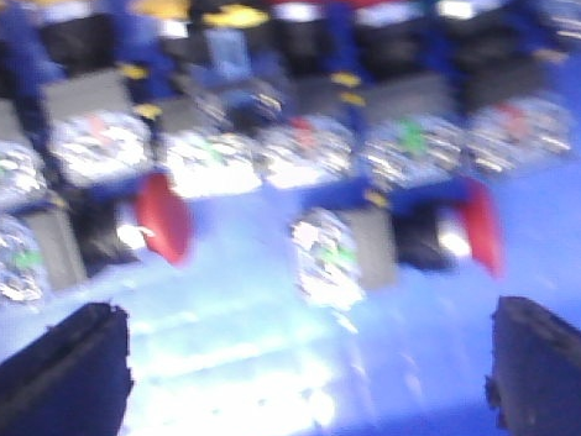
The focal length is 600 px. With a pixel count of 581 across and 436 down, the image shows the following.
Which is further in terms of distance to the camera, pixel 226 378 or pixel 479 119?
pixel 226 378

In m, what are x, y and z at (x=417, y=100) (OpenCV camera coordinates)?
(0.046, -0.043, 0.218)

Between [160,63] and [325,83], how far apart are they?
0.070m

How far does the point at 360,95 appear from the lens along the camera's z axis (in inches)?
8.73

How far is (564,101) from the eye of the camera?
24.0cm

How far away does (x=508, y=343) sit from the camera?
4.10 inches

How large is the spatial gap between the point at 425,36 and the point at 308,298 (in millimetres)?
109

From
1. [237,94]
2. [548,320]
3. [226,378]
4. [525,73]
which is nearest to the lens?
[548,320]

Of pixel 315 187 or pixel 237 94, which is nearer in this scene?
pixel 237 94

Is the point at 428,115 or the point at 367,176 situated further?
the point at 367,176

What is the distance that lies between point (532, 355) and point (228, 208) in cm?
17.9

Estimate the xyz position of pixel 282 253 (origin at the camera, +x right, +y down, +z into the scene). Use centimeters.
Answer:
(-0.3, 1.5, 26.1)

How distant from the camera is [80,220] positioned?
0.244 meters

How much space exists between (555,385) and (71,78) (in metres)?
0.201

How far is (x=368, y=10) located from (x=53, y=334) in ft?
0.539

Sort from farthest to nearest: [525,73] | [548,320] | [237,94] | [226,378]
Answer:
[226,378] > [525,73] > [237,94] > [548,320]

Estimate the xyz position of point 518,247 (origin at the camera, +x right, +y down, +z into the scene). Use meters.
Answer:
(0.095, 0.012, 0.251)

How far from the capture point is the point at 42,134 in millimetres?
242

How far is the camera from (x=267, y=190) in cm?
25.6

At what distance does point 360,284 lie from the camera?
0.235 metres

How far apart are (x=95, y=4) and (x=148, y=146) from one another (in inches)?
2.16

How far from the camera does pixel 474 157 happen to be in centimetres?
22.2

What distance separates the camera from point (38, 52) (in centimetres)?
24.5
